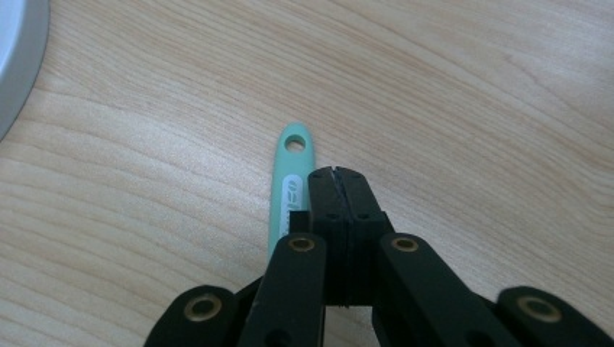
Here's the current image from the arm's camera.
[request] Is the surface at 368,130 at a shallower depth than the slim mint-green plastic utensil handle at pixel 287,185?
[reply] no
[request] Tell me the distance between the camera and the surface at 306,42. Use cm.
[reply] Roughly 13.6 cm.
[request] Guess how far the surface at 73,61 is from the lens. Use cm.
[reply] Looks like 13.1 cm.
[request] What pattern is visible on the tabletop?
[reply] Wood grain
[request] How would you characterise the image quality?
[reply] The image is somewhat soft and low in resolution, although the main objects remain discernible.
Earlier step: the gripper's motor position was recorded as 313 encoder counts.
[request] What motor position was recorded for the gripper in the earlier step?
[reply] The recorded motor position was 313 encoder counts.
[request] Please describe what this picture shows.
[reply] A black robotic gripper is positioned over a light wooden surface beside a mint-green handle with a hole at its end, and part of a pale rounded object is visible in the upper left corner.
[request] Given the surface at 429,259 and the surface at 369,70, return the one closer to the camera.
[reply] The closer one is the surface at 429,259.
